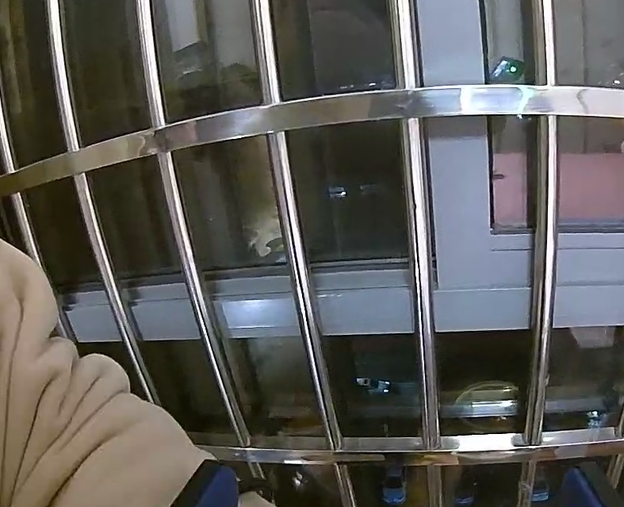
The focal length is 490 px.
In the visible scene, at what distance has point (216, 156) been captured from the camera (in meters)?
0.384

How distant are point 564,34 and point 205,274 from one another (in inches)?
13.80

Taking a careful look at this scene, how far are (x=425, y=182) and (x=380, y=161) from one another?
3.9 cm

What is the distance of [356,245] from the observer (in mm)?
396

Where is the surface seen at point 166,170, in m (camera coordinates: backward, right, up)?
(-0.386, -0.121, 0.071)

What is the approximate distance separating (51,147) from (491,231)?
1.321ft

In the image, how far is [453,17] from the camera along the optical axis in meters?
0.302

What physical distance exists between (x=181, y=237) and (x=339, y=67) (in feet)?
0.621

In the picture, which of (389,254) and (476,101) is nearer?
(476,101)

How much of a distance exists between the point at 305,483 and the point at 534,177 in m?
0.402

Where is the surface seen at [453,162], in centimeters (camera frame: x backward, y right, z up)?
(-34.7, 10.2, 7.0)

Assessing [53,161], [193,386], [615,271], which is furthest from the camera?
[193,386]

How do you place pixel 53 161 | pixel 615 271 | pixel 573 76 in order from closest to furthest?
1. pixel 573 76
2. pixel 615 271
3. pixel 53 161

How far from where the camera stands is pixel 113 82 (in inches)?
14.78

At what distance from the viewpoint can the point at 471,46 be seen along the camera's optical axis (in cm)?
30.7

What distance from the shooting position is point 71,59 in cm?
36.9

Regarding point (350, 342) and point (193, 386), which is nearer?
point (350, 342)

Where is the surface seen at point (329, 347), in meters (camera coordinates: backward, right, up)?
(-0.431, 0.015, -0.084)

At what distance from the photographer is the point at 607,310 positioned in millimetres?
355

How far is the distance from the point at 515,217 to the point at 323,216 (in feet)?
0.500

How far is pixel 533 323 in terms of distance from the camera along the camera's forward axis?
37.2 centimetres

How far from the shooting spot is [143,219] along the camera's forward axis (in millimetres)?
422
